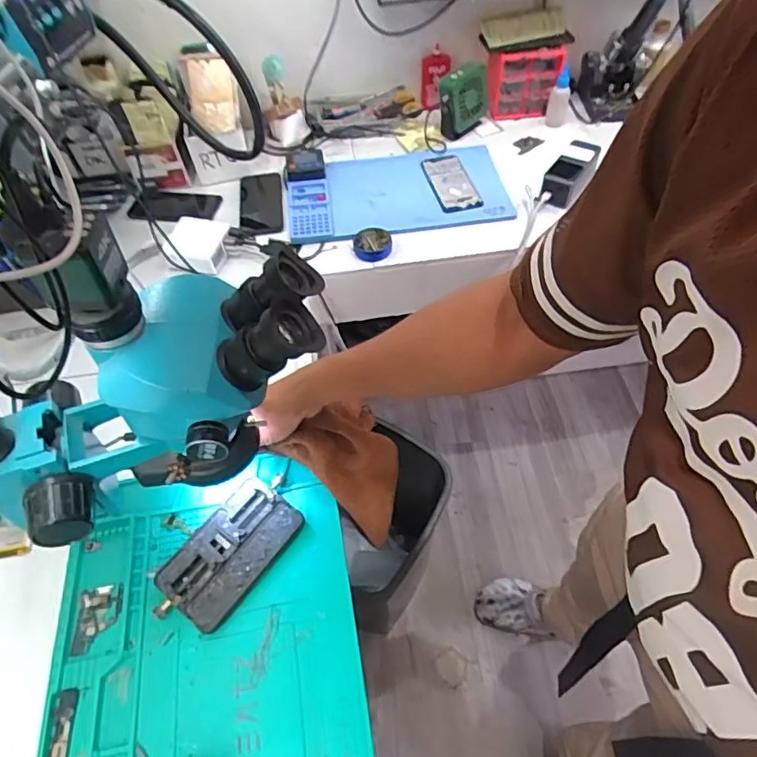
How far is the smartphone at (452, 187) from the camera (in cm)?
94.5
